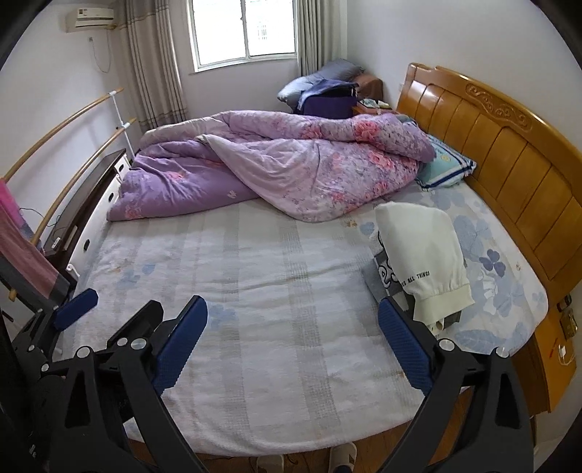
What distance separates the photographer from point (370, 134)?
85.1 cm

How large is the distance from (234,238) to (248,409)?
57.2 centimetres

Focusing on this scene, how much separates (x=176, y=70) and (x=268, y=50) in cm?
127.0

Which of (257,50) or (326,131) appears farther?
(257,50)

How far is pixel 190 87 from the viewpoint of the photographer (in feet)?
7.572

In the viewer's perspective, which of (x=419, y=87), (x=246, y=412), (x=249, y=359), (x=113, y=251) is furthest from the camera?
(x=419, y=87)

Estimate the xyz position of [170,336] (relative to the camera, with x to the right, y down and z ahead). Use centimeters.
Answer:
(-5.9, 4.9, 9.1)

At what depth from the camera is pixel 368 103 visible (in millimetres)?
1802

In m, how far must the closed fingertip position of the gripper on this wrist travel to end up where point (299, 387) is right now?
0.474

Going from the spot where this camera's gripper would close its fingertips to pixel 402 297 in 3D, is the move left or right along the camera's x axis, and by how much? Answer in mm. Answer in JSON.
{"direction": "right", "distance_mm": 272}

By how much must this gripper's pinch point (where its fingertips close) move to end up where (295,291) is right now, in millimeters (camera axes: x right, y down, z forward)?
(15, 125, 523)

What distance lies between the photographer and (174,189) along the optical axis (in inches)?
35.02

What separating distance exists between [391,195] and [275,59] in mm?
2624

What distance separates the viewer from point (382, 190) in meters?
0.843

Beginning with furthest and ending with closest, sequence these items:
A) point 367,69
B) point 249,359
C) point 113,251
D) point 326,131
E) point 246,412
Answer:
point 367,69 > point 326,131 > point 113,251 > point 249,359 > point 246,412

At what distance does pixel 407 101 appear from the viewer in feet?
4.395

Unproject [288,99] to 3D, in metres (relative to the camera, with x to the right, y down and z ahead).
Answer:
(-0.026, -1.521, 2.156)

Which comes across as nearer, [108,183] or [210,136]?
[210,136]

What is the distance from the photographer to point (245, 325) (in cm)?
58.0

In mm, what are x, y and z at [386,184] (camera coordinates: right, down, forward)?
(391, -213, 837)

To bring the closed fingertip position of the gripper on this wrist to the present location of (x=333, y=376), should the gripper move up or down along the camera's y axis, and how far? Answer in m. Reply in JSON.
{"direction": "down", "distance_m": 0.314}

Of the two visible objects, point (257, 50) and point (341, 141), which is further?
point (257, 50)

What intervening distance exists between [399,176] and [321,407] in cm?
88.3

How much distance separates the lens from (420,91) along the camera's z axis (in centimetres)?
118.8

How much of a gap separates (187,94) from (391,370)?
342.3cm

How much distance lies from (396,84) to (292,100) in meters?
1.127

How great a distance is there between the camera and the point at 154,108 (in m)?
2.292
